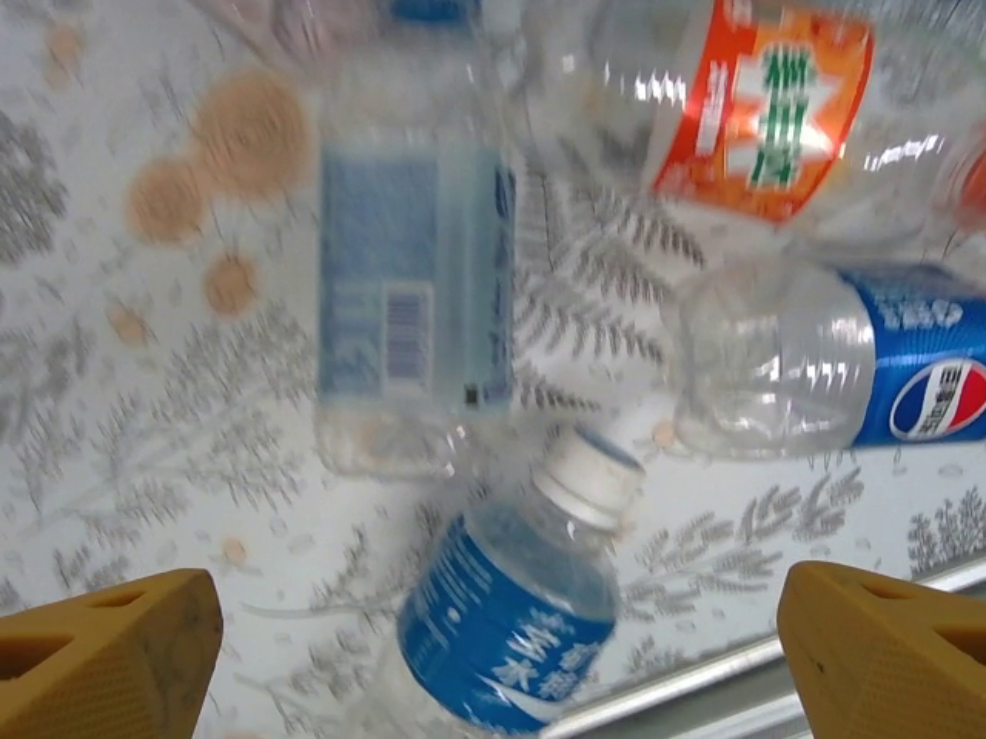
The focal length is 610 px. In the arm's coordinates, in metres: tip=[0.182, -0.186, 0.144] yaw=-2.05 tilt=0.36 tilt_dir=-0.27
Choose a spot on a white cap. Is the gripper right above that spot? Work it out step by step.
White cap: pixel (587, 476)
Where the gripper would land: (527, 428)
Error right in the image: about 0.019 m
Error up in the image: about -0.007 m
Image right, in the arm's axes = (cos(yaw), sin(yaw)) = (cos(-2.05), sin(-2.05)) = (-0.461, -0.887)
Image up, in the arm's axes = (-sin(yaw), cos(yaw)) = (0.887, -0.461)
Move = error right * image right + error up * image up = 0.019 * (-0.461, -0.887) + (-0.007) * (0.887, -0.461) = (-0.015, -0.014) m
Goal = tip + move = (0.182, -0.186) + (-0.015, -0.014) = (0.167, -0.200) m
Distance to move = sqrt((-0.015)^2 + (-0.014)^2) = 0.021 m
Lined up (within 0.02 m)? 0.021 >= 0.02, so no
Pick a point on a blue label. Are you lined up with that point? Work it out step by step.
Blue label: pixel (490, 650)
Where the gripper would land: (527, 428)
Error right in the image: about -0.009 m
Error up in the image: about -0.053 m
Image right, in the arm's axes = (cos(yaw), sin(yaw)) = (cos(-2.05), sin(-2.05)) = (-0.461, -0.887)
Image up, in the arm's axes = (-sin(yaw), cos(yaw)) = (0.887, -0.461)
Move = error right * image right + error up * image up = -0.009 * (-0.461, -0.887) + (-0.053) * (0.887, -0.461) = (-0.043, 0.032) m
Goal = tip + move = (0.182, -0.186) + (-0.043, 0.032) = (0.139, -0.154) m
Distance to move = sqrt((-0.043)^2 + 0.032^2) = 0.054 m
Lined up (within 0.02 m)? 0.054 >= 0.02, so no
